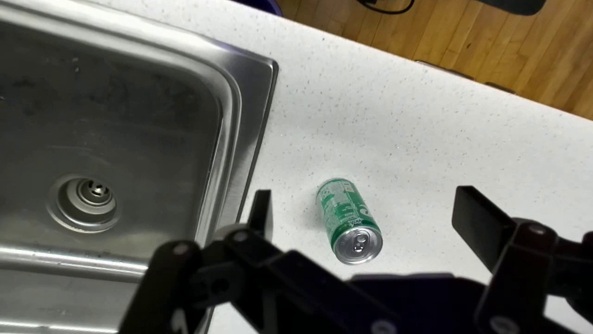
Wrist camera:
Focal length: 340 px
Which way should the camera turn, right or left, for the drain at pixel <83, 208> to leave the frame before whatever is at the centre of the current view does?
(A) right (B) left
(A) right
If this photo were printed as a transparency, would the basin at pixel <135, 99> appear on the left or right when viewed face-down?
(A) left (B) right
(B) right
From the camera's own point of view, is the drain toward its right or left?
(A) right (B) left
(B) left
